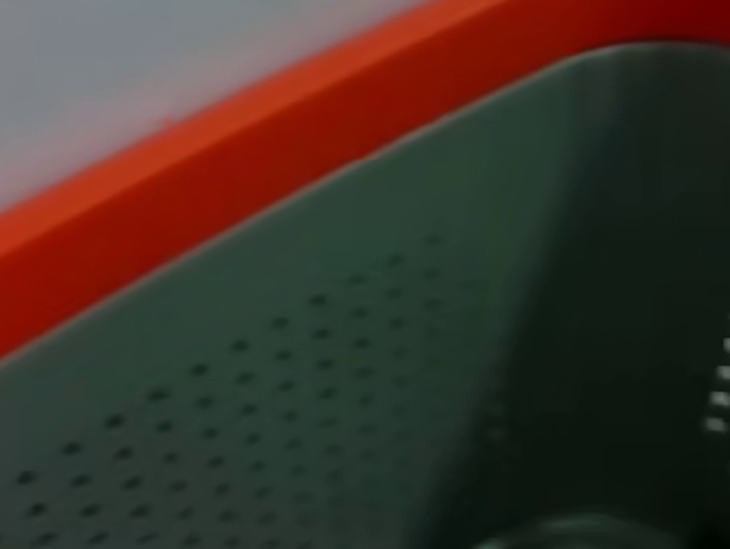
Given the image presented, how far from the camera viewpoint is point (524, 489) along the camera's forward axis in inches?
14.81

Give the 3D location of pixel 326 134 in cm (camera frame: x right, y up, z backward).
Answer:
(-0.7, 2.7, -24.7)

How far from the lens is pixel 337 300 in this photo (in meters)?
0.28

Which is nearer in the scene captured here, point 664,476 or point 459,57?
point 459,57

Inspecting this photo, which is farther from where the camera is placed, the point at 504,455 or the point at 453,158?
the point at 504,455

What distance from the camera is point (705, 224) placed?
311mm

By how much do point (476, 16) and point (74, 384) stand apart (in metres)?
0.10

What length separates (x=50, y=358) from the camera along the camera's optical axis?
236 millimetres

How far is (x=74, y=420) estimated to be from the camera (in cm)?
24.6

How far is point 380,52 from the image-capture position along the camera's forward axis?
0.806 feet

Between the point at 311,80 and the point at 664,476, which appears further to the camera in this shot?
the point at 664,476

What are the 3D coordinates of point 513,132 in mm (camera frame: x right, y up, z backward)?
(31, 30, -279)

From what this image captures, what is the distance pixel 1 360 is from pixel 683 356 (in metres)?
0.18

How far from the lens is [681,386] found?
1.148 ft

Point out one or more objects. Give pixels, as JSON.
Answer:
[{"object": "storage bin", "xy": [270, 489]}]

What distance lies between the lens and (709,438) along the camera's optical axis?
35.7 cm
